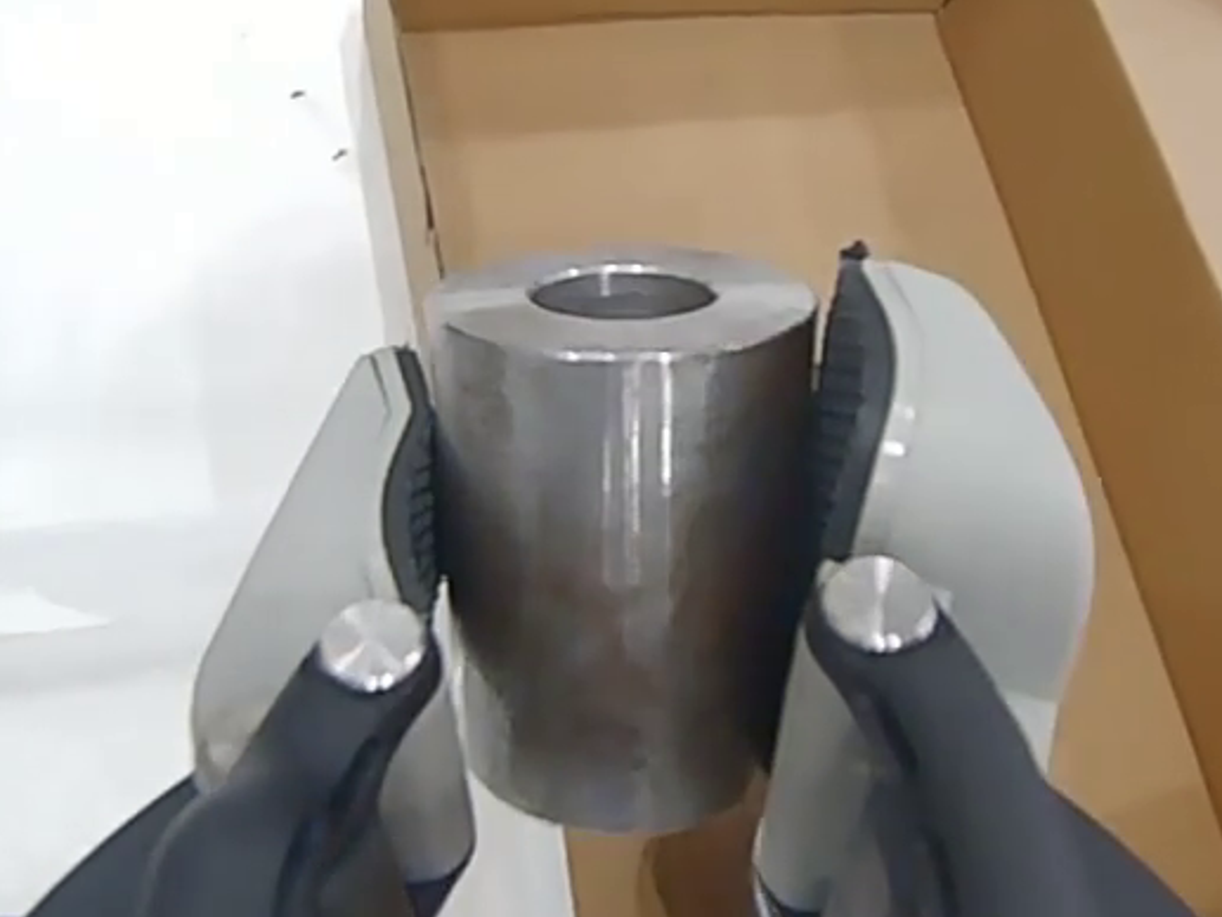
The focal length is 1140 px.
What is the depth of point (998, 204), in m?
0.385
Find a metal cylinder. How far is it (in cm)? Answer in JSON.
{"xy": [625, 405], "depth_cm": 10.1}
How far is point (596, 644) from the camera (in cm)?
10.7
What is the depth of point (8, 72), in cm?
31.4
